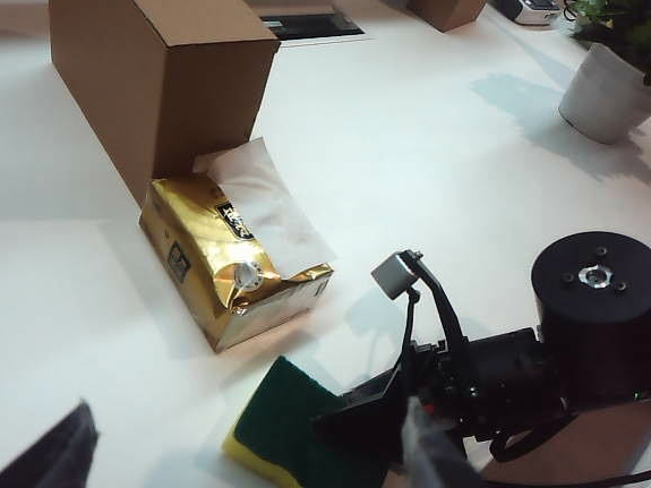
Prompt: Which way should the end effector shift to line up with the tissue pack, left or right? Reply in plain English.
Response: Left!

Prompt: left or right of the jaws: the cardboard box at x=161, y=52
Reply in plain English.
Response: Hmm, left.

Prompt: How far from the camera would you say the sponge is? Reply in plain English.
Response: 33.0 centimetres from the camera.

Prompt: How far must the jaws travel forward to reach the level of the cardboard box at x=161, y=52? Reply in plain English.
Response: I'd say 28.5 centimetres.

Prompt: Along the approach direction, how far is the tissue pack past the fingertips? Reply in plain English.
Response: 22.4 centimetres from the fingertips.

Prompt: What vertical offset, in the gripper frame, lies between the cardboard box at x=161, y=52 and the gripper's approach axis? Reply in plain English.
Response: Jog 1.0 centimetres up.

